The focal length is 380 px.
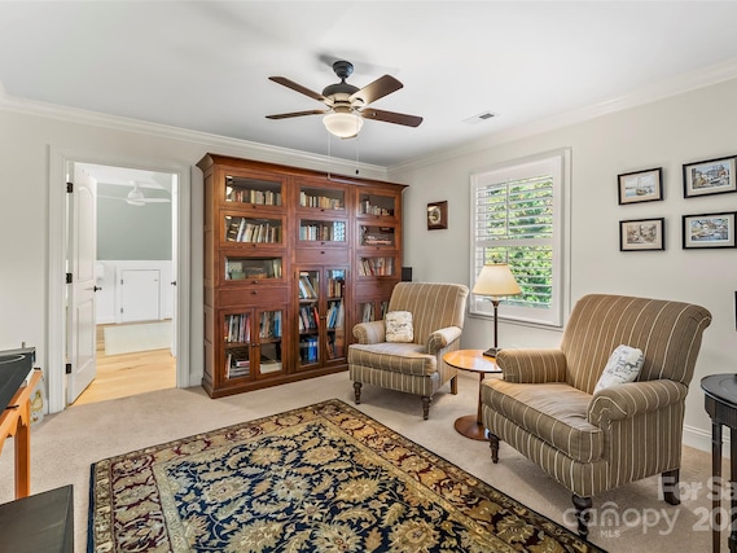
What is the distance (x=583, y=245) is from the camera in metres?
3.11

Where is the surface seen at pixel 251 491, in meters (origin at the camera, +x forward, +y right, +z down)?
(2.04, -0.62, 1.15)

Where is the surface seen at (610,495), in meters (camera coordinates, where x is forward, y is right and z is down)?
(1.99, 1.29, 1.17)

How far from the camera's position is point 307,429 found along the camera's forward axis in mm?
2773

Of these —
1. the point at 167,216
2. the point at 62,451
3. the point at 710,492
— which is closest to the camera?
the point at 710,492

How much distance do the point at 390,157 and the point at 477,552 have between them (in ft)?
13.1

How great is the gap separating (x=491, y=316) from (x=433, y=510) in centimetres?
231

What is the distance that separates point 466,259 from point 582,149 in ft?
4.92

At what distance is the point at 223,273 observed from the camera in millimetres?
3520

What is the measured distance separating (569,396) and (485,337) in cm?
182

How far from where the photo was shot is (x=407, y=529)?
5.72 feet

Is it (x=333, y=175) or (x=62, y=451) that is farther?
(x=333, y=175)

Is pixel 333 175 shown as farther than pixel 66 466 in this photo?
Yes

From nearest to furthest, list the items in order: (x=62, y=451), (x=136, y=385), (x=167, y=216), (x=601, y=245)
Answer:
1. (x=62, y=451)
2. (x=601, y=245)
3. (x=136, y=385)
4. (x=167, y=216)

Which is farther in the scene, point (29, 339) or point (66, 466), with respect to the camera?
point (29, 339)

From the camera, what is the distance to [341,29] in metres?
2.02

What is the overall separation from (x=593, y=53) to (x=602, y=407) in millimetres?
2013

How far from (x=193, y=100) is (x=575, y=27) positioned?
2.64 m

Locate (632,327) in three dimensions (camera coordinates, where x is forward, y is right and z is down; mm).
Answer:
(2174, 1545, 295)

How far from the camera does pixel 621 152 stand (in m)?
2.86

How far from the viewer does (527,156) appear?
11.4 ft

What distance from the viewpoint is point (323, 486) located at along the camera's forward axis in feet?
6.82

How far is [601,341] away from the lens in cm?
231
